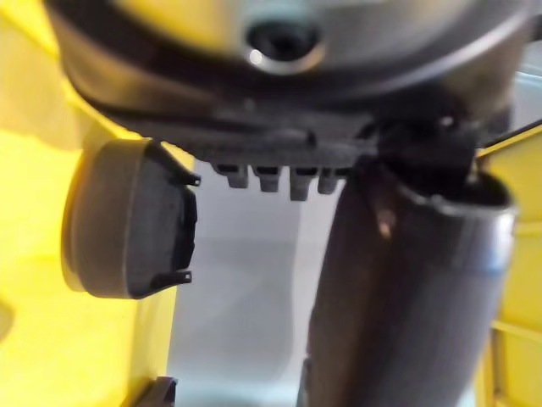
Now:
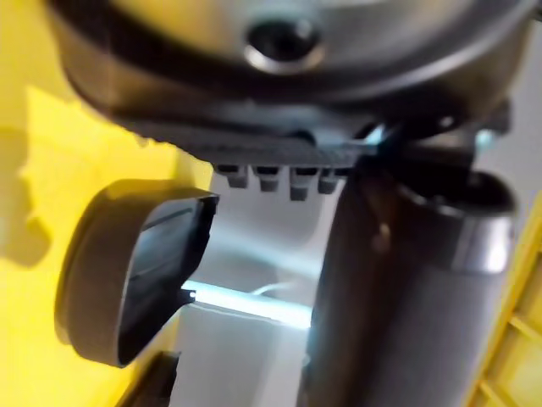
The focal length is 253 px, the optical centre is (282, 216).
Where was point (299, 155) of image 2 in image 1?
on the gripper
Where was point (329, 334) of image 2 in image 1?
on the gripper
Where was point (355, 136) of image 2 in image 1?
on the gripper
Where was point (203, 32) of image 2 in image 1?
moved
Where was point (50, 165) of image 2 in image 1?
out of view
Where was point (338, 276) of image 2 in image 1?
on the gripper
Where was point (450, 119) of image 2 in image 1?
on the gripper
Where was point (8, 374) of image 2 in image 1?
out of view
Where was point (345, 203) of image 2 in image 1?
on the gripper
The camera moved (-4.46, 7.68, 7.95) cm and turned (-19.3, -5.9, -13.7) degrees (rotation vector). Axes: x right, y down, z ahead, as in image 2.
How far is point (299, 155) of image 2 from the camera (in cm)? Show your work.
In image 1: it moves with the camera, so can't triangulate
Depth by eye ≈ 6.7 cm
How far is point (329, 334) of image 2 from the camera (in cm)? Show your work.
In image 1: it moves with the camera, so can't triangulate
Depth by eye ≈ 6.5 cm
